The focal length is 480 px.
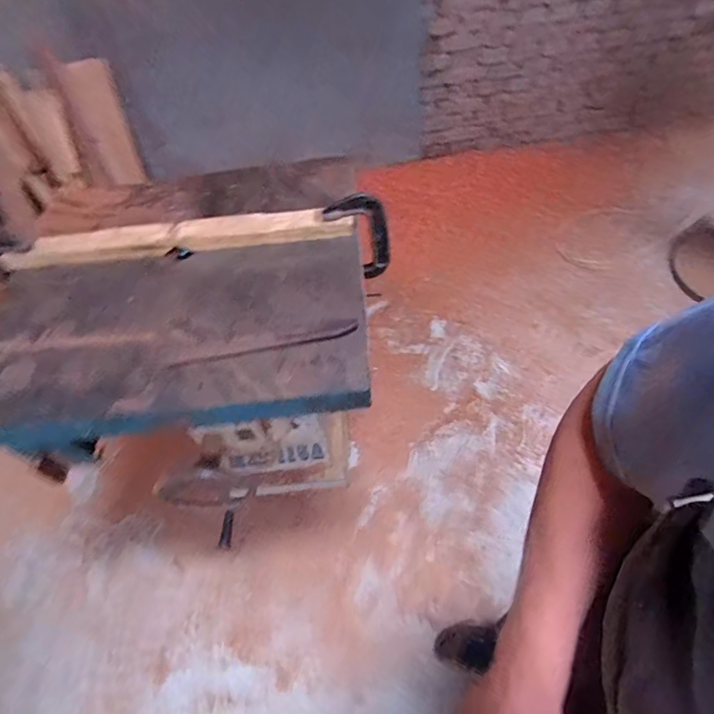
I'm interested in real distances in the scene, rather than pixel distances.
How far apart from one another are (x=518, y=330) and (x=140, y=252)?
126.4 cm

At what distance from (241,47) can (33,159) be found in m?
0.876

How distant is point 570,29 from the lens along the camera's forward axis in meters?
1.783

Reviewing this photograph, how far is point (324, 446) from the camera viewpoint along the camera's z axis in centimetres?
133.4

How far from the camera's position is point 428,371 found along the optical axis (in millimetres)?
1570

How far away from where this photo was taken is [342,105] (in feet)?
6.593

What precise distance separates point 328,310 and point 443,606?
34.72 inches

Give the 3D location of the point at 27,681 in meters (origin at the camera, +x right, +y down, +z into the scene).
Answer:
(-0.841, 0.829, 1.229)

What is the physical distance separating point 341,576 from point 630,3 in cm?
221.3

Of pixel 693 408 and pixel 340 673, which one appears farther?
pixel 340 673

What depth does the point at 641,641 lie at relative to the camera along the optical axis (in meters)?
0.349

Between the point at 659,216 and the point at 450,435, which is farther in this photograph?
the point at 659,216

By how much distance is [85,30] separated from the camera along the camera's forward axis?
1582mm

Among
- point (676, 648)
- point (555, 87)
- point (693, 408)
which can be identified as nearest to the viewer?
point (693, 408)

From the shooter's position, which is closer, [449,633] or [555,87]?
[449,633]

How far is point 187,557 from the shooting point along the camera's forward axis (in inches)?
51.35

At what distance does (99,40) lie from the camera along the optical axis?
1.621 m

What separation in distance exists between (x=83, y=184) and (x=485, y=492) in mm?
1803

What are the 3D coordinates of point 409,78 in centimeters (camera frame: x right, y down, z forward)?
(20.6, -108.6, 185.0)

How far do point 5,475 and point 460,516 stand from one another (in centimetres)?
135.4

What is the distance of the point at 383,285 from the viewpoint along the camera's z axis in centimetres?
179.5

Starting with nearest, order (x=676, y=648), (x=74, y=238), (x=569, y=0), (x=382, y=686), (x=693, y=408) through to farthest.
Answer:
(x=693, y=408) → (x=676, y=648) → (x=74, y=238) → (x=382, y=686) → (x=569, y=0)

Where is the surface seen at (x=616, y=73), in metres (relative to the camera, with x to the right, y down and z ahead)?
(1.082, -1.178, 1.969)
